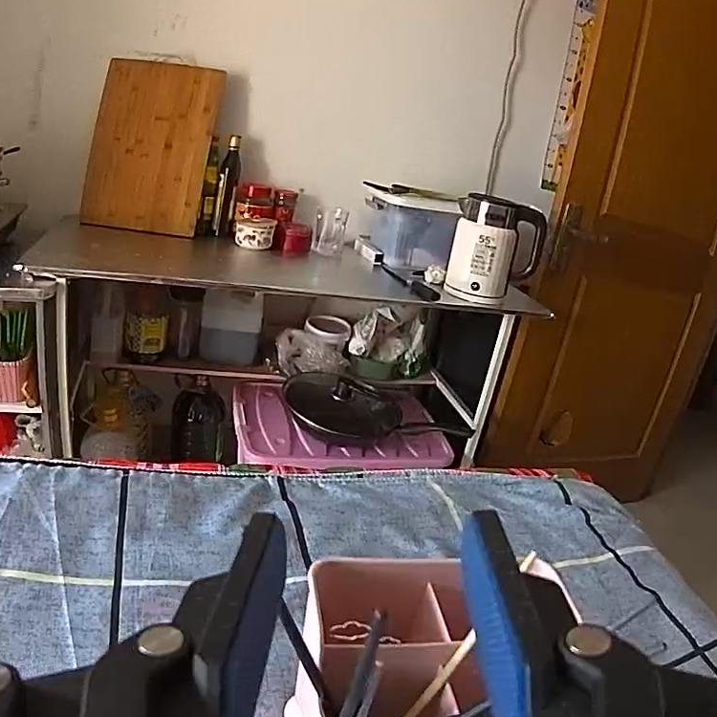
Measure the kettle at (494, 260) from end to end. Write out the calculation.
True size ≈ 23.7 cm
Edge pixels: (487, 300), (505, 200)
Size in pixels = √((505 - 487)² + (300 - 200)²) = 102 px
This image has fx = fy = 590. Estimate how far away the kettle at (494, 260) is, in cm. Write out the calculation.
Depth = focal length · true size / size in pixels = 590 · 23.7 / 102 = 137.1 cm
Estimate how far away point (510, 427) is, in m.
1.676
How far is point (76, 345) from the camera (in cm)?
126.4
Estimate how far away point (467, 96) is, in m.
1.564
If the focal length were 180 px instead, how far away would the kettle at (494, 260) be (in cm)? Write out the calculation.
Depth = focal length · true size / size in pixels = 180 · 23.7 / 102 = 41.8 cm
